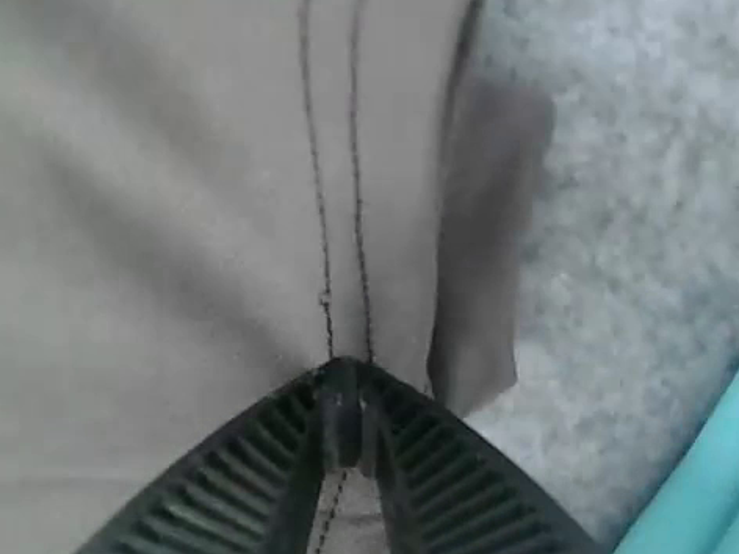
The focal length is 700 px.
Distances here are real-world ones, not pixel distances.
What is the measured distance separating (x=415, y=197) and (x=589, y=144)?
0.105 ft

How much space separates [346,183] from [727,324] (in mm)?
77

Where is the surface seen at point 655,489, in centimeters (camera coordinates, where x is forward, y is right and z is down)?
(14.5, 6.0, 4.4)

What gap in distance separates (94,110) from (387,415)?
6.7 centimetres

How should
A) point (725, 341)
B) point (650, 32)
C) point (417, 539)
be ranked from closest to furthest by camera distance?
point (417, 539)
point (650, 32)
point (725, 341)

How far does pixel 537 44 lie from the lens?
113mm

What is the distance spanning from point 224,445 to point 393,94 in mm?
59

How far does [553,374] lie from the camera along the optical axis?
0.14 metres

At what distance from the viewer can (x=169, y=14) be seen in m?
0.11

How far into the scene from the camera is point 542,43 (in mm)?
113

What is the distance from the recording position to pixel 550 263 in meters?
0.13

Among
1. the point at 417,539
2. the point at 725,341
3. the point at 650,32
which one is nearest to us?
the point at 417,539

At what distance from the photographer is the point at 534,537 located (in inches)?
3.50

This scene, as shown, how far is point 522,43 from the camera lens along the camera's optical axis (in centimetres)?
11.3

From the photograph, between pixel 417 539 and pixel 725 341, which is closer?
pixel 417 539

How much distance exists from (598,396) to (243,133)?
0.276ft

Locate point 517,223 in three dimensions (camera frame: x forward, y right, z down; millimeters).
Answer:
(119, 25, -9)

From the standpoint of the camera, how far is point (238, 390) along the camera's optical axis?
131mm

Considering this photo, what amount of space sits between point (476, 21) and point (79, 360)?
0.294ft

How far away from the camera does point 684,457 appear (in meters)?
0.14

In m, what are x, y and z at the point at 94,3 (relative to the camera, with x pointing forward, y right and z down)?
(0.107, -0.041, -0.041)

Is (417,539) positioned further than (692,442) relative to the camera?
No

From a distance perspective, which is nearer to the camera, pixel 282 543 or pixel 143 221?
pixel 282 543
